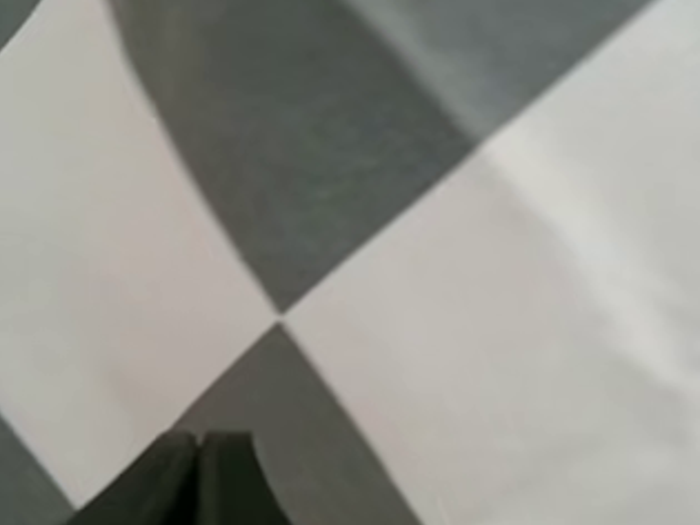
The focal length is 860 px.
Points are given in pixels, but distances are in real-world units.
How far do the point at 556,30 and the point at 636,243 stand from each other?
55 mm

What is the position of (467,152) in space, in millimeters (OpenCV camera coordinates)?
(30, -28, 223)

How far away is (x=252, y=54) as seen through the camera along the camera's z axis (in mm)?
247

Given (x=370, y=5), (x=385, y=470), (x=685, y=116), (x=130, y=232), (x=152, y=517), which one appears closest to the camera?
(x=152, y=517)

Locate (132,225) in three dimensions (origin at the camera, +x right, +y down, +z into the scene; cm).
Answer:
(-7.4, -1.3, 29.0)

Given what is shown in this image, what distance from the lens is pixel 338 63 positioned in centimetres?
23.4

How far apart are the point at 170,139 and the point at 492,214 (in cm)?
10.8

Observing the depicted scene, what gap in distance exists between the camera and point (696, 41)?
0.20 metres

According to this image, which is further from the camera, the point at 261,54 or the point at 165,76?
the point at 165,76

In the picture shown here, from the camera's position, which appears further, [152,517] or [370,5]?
[370,5]

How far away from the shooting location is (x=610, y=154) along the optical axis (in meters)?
0.21

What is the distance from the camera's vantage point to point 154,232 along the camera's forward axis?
284 millimetres

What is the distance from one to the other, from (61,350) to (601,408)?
0.20 m

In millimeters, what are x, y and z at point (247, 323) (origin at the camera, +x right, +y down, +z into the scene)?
(-32, 19, 268)

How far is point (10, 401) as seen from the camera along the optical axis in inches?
13.47

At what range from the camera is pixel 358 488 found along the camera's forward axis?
0.26 m

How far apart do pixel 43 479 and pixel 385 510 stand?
162mm

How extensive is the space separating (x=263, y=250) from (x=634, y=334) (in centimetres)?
10.7

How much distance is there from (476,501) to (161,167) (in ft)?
0.46

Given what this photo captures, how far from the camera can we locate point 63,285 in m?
0.32

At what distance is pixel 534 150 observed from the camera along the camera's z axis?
217 millimetres

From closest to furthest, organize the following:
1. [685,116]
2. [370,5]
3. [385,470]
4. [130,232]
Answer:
[685,116]
[370,5]
[385,470]
[130,232]

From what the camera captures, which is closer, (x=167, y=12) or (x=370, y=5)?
(x=370, y=5)
